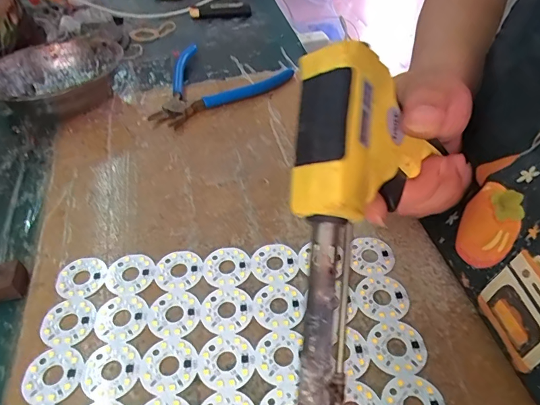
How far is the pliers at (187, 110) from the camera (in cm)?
42.6
